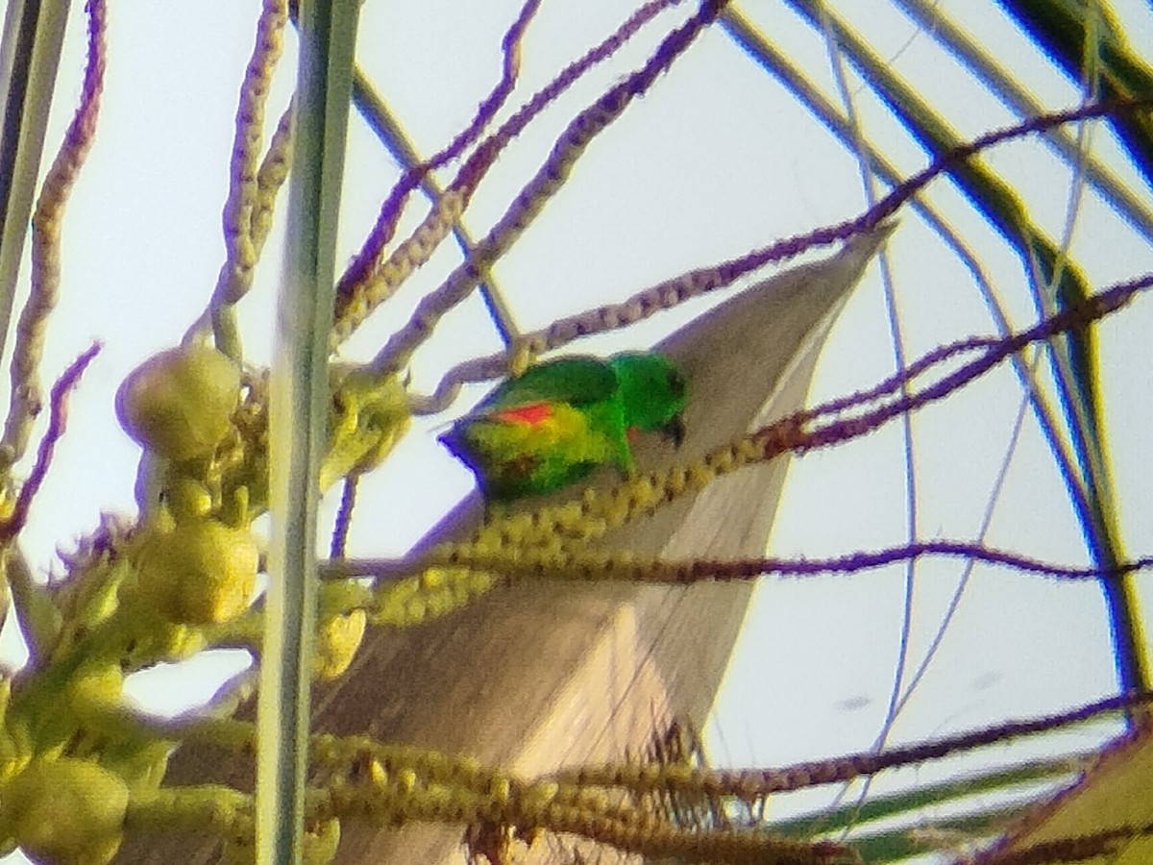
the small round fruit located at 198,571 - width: 0.053 m
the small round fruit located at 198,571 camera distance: 0.739 m
